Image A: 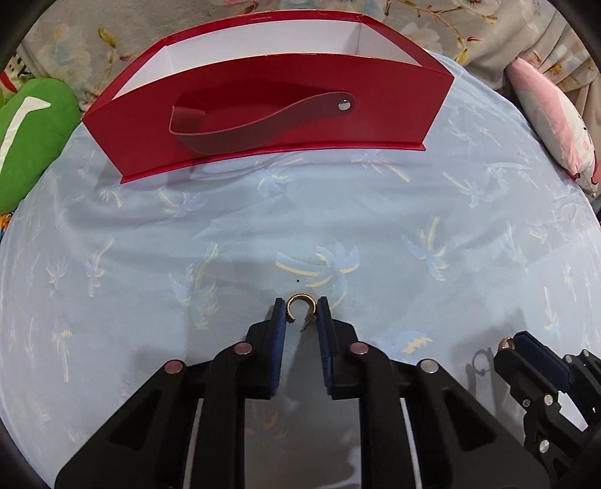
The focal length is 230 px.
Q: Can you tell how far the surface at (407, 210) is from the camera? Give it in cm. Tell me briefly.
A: Estimated at 16.4 centimetres.
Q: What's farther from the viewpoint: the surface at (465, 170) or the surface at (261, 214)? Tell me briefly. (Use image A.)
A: The surface at (465, 170) is further.
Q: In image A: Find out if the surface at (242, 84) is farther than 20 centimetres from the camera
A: nope
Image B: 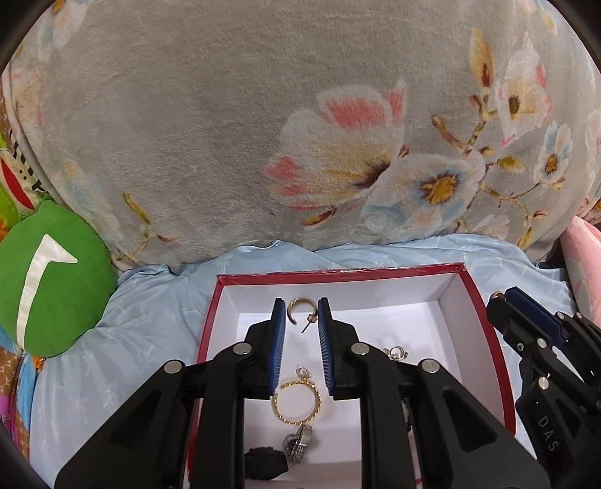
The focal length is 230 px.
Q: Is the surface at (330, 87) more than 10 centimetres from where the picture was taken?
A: yep
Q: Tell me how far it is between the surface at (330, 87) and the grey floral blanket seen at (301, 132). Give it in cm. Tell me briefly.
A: It's about 6.1 centimetres.
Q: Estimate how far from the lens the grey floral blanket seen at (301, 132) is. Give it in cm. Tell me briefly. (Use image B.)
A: Close to 23.5 centimetres.
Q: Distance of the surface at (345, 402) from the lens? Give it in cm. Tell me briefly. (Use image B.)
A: The depth is 22.9 centimetres.
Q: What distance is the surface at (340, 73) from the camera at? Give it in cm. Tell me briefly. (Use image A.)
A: The camera is 13.1 centimetres from the surface at (340, 73).
